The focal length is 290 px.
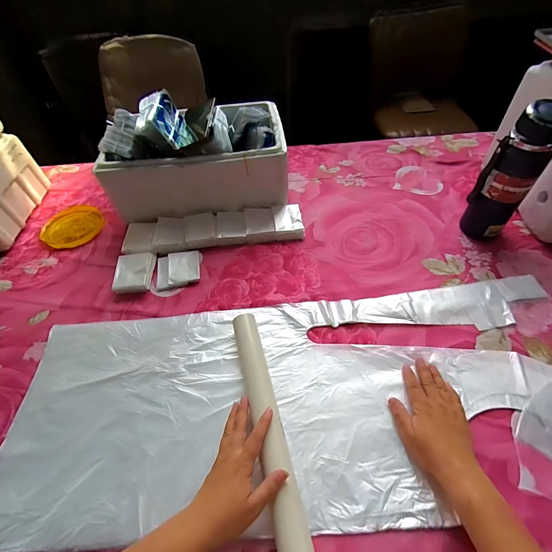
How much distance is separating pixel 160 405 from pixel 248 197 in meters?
0.453

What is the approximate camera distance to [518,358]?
445mm

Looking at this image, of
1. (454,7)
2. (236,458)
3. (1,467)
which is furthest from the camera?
(454,7)

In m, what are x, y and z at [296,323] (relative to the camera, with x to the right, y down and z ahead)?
(0.035, 0.083, 0.514)

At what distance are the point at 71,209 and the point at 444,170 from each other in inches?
37.64

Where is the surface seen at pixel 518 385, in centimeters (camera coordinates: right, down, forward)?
(34.9, 15.7, 42.4)

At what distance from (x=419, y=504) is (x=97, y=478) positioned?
0.412 m

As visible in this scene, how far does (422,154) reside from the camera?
80.7 cm

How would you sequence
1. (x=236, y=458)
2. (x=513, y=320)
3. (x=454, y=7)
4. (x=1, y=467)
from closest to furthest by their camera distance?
(x=236, y=458), (x=1, y=467), (x=513, y=320), (x=454, y=7)

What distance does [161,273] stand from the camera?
0.596 m

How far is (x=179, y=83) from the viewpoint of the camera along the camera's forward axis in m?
1.289

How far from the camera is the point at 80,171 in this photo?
831 millimetres

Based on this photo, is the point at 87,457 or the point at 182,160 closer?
the point at 87,457

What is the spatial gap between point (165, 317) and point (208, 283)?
101mm

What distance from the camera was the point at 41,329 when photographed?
54.9 centimetres

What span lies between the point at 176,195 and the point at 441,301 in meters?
0.591

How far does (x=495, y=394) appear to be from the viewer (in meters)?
0.422

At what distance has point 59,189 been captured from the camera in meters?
0.808

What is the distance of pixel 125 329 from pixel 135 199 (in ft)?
0.981

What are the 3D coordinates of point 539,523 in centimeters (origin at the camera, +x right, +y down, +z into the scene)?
(30.2, 28.3, 33.7)

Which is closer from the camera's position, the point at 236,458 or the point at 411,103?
the point at 236,458

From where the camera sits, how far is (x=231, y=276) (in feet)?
1.946

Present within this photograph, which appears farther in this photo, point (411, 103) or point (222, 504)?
point (411, 103)
